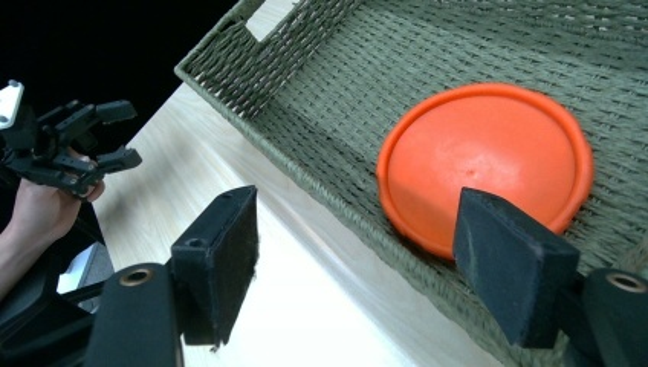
Q1. Tell me if the disc at column 485, row 164 is nearer to the camera than 11 centimetres. Reply YES or NO.
A1. NO.

Q2. Tell me if the spot at pixel column 563, row 302 is nearer to the camera than 10 centimetres. Reply YES or NO.
A2. YES.

Q3. Tell me if the spot at pixel column 352, row 97 is nearer to the camera than 20 centimetres. Reply YES or NO.
A3. NO.

Q4. Tell me if the spot at pixel column 579, row 318 is nearer to the camera than 3 centimetres. Reply YES or NO.
A4. NO.

Q5. Tell me if the spot at pixel column 601, row 179 is nearer to the camera than 10 centimetres. Reply YES or NO.
A5. NO.

